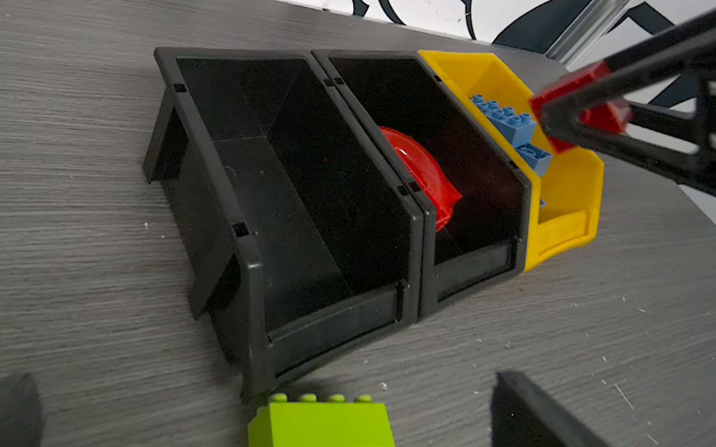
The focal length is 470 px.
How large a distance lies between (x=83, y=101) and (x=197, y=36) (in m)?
0.144

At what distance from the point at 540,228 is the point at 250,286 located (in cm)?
27.3

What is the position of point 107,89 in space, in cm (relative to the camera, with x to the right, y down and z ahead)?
(-19.0, -9.4, 31.4)

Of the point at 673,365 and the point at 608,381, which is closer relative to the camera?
the point at 608,381

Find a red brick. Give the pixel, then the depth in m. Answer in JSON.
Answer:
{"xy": [607, 115], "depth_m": 0.257}

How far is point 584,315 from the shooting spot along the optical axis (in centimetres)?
45.1

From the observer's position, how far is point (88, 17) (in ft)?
1.127

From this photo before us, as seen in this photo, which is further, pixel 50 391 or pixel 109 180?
pixel 109 180

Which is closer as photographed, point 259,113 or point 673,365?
point 259,113

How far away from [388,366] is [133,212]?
183 millimetres

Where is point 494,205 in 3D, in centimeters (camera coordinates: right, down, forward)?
(9.8, -1.6, 38.4)

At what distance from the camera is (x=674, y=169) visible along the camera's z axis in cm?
23.4

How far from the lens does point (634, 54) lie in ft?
0.884

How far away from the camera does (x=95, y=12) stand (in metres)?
0.351

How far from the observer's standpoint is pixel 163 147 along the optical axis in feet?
0.854

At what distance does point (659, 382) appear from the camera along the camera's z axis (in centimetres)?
45.0

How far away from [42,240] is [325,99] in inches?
7.63

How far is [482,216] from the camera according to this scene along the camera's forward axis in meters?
0.393
